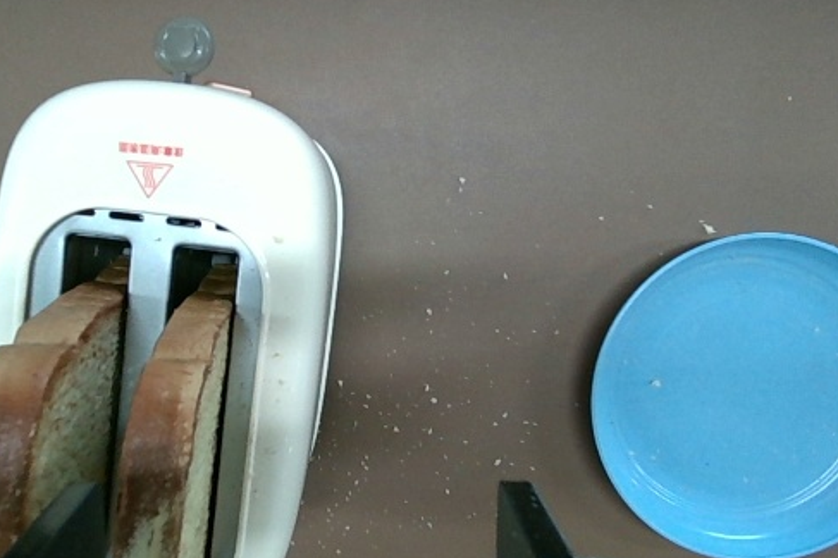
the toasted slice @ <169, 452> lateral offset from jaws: left: 1.5 inches
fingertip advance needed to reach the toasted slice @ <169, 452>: 0.6 inches
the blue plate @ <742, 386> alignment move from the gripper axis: right: 10.1 inches / down: 1.9 inches
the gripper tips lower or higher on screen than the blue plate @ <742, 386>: lower
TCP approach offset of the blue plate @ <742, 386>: 9.5 inches
